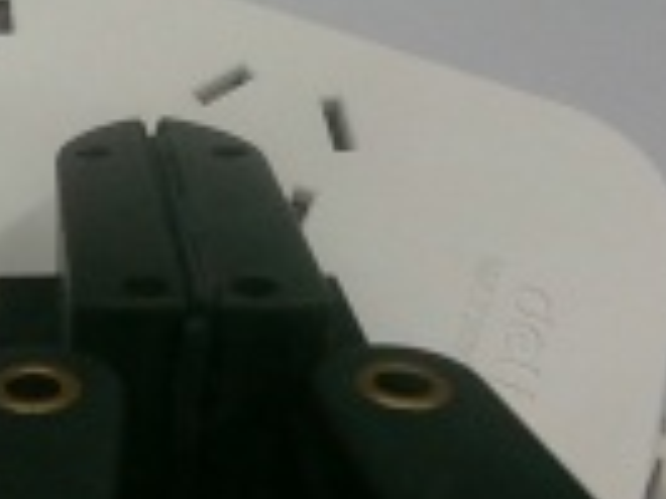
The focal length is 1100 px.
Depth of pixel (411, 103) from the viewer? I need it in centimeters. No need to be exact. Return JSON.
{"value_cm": 14}
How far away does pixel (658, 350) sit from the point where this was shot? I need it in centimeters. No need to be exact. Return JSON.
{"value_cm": 12}
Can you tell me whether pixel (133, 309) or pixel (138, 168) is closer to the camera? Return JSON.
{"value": "pixel (133, 309)"}
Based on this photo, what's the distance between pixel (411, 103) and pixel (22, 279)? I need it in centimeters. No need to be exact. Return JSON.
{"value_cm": 6}
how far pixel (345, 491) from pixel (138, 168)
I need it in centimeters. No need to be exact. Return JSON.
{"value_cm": 4}
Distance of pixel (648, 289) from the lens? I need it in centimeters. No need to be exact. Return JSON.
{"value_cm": 13}
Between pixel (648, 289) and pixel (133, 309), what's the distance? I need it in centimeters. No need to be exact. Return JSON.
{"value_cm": 7}
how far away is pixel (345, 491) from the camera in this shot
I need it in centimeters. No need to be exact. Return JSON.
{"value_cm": 7}
